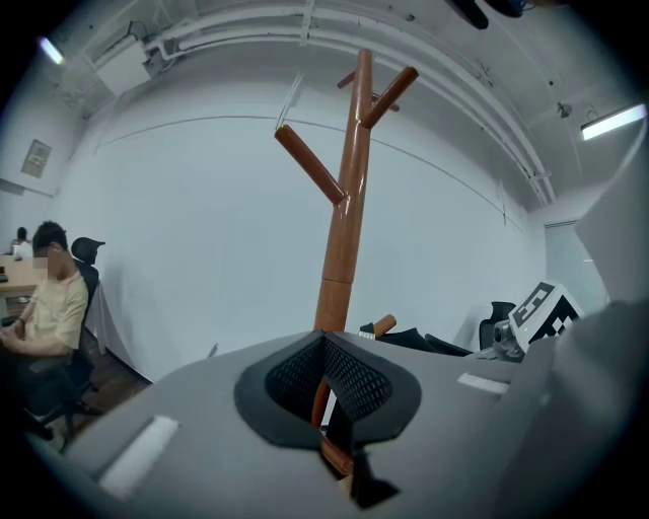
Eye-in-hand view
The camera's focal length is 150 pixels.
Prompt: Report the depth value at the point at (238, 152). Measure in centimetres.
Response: 74.9

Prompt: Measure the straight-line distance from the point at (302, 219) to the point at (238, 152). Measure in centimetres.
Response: 59.7

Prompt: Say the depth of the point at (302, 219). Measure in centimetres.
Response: 79.4

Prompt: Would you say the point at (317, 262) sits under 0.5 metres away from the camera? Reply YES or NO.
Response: NO.

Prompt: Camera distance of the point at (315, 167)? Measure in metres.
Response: 0.134

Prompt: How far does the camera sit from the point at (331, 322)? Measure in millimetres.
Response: 144

